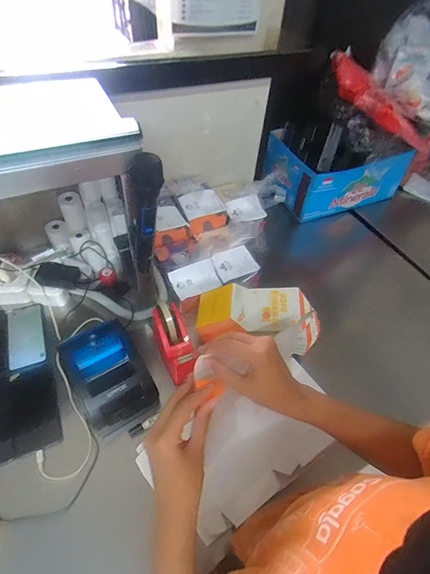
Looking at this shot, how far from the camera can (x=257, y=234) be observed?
2.930 feet

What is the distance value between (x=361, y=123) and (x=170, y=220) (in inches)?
22.21

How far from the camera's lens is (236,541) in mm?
444

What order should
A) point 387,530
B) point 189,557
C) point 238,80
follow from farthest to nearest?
point 238,80
point 189,557
point 387,530

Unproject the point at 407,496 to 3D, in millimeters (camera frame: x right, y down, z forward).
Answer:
(156, 170, 267)

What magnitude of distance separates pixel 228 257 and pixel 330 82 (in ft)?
1.784

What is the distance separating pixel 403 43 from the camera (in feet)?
3.400

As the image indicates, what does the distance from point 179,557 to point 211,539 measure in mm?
177

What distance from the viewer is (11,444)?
587mm

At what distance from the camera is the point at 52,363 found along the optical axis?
0.681 meters

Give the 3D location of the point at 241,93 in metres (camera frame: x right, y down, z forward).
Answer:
(0.067, -0.485, 0.825)

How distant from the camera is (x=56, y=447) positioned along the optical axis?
58.3cm

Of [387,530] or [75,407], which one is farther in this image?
[75,407]

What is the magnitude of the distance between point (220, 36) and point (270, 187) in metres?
0.376

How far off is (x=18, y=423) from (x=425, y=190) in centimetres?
140.8

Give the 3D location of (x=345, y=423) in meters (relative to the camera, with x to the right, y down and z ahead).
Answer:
(0.157, 0.164, 0.395)

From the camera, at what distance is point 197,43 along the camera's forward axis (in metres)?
0.707

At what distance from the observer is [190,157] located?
92.0 centimetres

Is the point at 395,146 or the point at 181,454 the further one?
the point at 395,146

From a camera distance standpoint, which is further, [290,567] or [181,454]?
[181,454]

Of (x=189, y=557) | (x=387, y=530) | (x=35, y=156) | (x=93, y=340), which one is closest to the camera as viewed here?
(x=387, y=530)

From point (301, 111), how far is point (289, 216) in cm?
30.7

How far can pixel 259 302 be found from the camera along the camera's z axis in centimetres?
70.2
